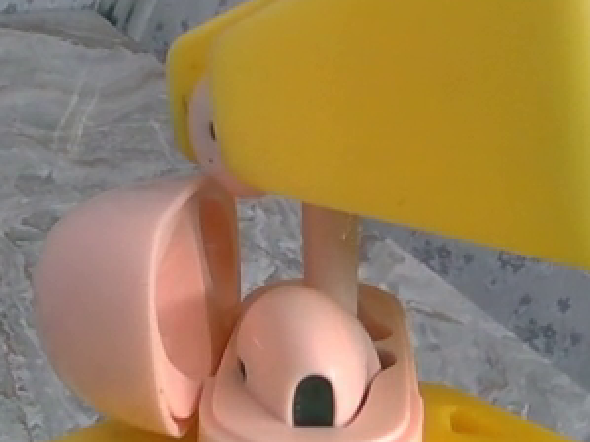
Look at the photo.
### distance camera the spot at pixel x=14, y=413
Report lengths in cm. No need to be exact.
36 cm

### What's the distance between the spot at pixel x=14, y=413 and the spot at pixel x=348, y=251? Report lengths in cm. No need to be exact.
33 cm

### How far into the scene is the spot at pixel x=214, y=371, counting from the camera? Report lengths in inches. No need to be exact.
3 in

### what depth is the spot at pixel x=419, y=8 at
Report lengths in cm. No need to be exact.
5 cm

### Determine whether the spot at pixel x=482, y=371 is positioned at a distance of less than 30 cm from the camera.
no

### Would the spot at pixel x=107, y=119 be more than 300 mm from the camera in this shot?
yes

